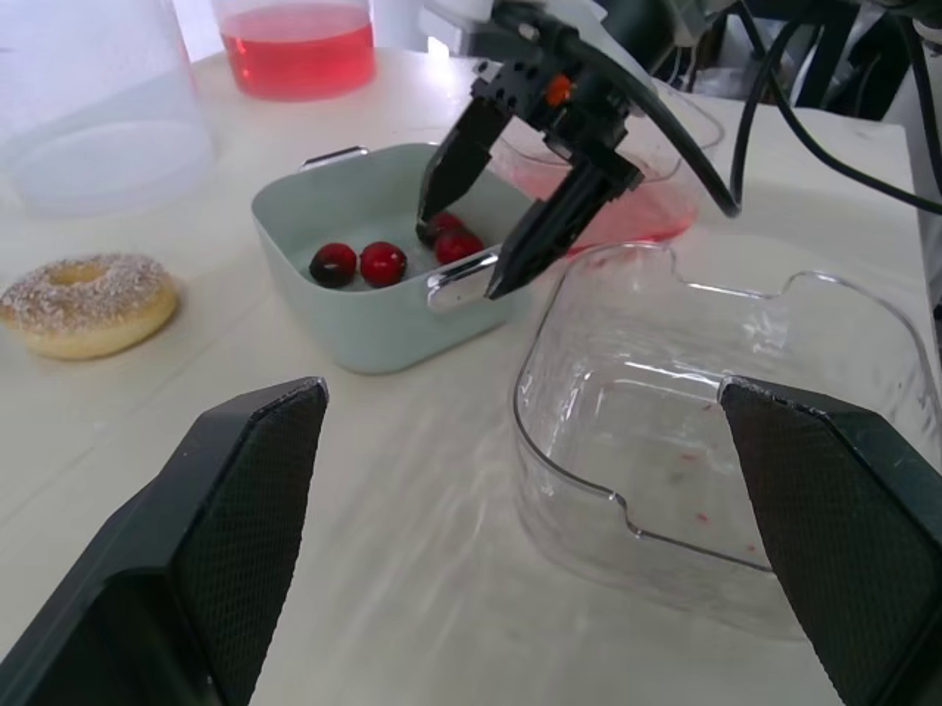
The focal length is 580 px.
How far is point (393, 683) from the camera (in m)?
0.204
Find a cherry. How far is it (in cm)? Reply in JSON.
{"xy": [331, 268], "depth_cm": 36.3}
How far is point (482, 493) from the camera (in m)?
0.259
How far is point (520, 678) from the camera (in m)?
0.205
